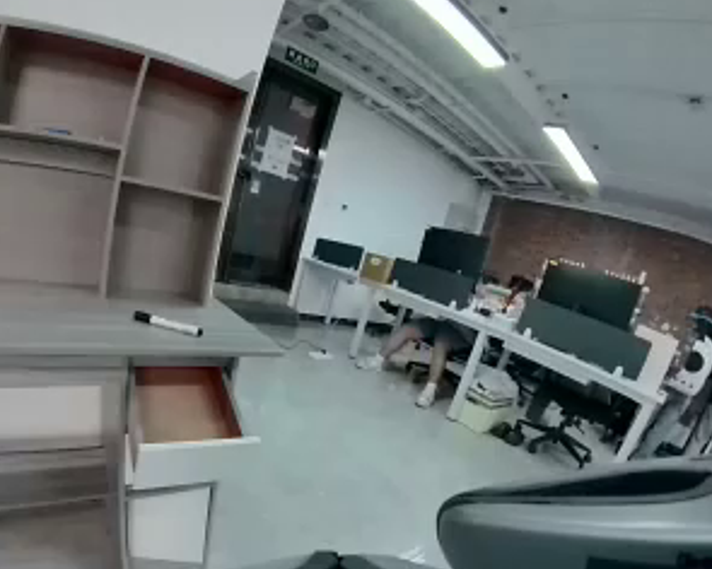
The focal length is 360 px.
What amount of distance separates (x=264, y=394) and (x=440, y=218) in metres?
4.317

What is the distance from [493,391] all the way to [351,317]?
2.471 m

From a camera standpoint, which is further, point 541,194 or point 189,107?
point 541,194

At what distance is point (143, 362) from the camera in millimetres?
584

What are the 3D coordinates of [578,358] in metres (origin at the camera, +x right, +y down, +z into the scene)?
(1.311, 0.377, 1.948)

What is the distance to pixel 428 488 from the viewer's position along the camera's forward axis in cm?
154.1

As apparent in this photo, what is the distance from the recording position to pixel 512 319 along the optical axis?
2.356 m

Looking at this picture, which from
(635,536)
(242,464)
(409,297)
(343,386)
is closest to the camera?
(635,536)

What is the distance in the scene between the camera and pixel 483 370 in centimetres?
262.3

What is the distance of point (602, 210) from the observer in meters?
4.817

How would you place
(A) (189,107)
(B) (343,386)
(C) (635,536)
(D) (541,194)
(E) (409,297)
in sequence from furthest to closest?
(D) (541,194), (E) (409,297), (B) (343,386), (A) (189,107), (C) (635,536)

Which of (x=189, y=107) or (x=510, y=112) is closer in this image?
(x=189, y=107)

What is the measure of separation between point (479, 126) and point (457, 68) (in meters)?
1.021

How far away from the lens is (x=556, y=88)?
9.977 ft

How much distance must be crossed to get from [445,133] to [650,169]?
251.2 centimetres

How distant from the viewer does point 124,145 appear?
707 millimetres

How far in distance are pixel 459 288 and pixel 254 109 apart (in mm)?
2786

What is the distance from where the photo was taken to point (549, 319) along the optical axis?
6.941ft

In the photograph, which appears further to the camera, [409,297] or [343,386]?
[409,297]

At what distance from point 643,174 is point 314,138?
3750mm

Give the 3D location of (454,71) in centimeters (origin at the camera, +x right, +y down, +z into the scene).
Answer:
(95.3, -211.8, 346.8)

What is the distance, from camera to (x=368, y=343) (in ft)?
12.803

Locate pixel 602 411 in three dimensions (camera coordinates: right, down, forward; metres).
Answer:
(1.855, 0.850, 2.326)
